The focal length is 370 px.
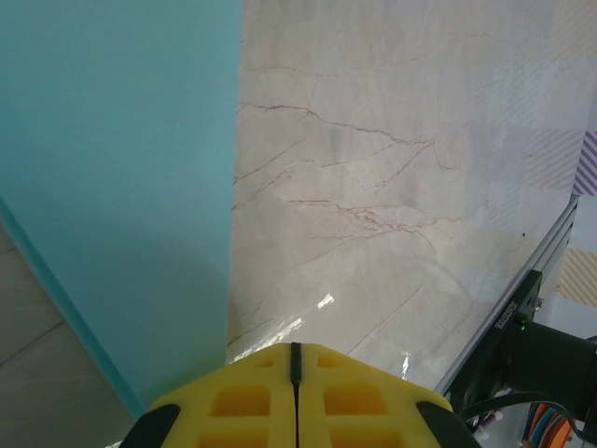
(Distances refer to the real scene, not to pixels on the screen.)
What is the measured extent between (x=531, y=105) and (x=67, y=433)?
290 mm

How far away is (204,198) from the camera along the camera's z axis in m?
0.077

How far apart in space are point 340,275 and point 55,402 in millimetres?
84

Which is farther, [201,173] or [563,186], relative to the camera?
[563,186]

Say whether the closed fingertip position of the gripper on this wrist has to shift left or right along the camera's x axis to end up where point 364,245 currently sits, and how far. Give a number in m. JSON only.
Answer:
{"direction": "right", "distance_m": 0.024}

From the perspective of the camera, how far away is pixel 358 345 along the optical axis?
5.71 inches

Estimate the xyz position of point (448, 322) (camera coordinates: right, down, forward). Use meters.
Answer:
(0.094, 0.059, 0.221)

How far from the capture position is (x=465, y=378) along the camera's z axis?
0.263m

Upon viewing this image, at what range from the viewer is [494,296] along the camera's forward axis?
29.2 cm

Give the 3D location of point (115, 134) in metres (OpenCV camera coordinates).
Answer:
(-0.030, -0.015, 0.062)

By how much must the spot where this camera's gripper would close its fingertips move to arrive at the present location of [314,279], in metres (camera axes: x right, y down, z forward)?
(0.006, -0.018, 0.022)

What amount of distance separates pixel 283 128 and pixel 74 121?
0.154ft

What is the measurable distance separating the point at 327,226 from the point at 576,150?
1.427 feet

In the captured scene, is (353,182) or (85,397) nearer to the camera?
(85,397)

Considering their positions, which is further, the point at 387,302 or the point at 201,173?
the point at 387,302

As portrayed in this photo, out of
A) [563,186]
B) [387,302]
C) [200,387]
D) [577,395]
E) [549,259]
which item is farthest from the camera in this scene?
[549,259]

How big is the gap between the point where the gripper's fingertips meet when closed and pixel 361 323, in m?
0.056

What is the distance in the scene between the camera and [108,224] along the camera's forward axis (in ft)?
0.210

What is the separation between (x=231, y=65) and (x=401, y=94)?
72mm

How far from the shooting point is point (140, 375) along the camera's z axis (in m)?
0.075

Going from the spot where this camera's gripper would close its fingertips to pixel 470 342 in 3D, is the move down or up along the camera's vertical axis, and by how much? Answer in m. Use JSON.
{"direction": "down", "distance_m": 0.052}

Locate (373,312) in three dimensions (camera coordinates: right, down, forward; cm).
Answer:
(3.2, 3.5, 14.8)

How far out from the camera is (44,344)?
0.063m

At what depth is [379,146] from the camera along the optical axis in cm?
12.3

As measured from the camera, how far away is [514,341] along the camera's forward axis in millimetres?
304

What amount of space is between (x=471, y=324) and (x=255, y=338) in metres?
0.213

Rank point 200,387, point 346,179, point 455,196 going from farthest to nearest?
point 455,196
point 346,179
point 200,387
